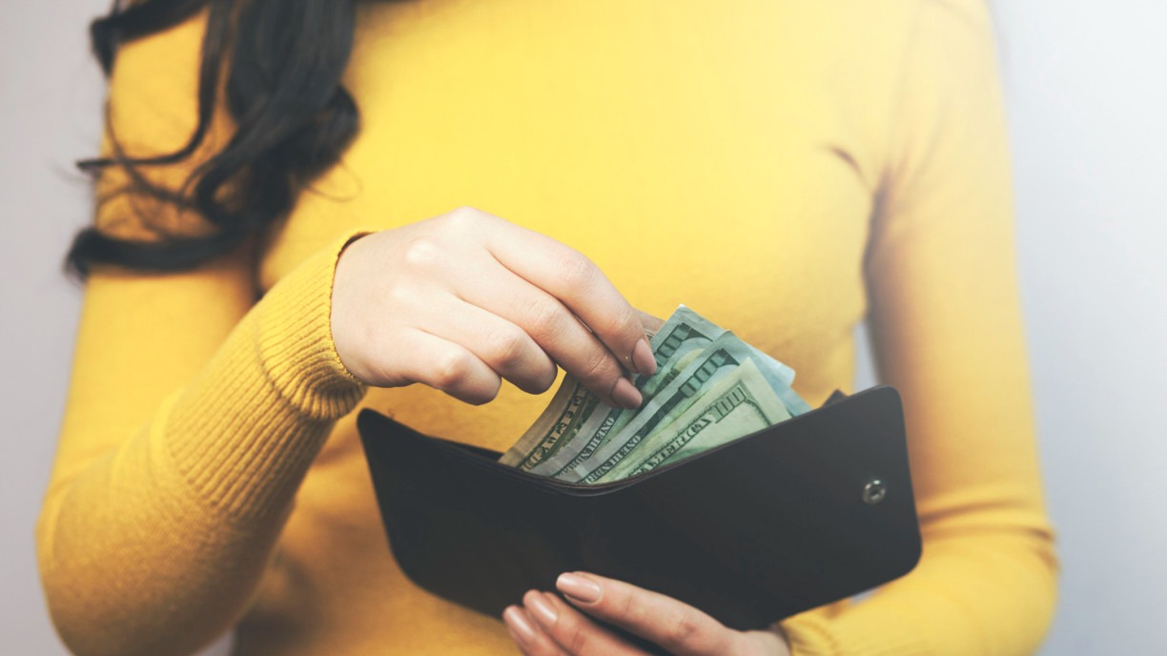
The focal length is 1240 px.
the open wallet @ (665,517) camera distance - 425 mm
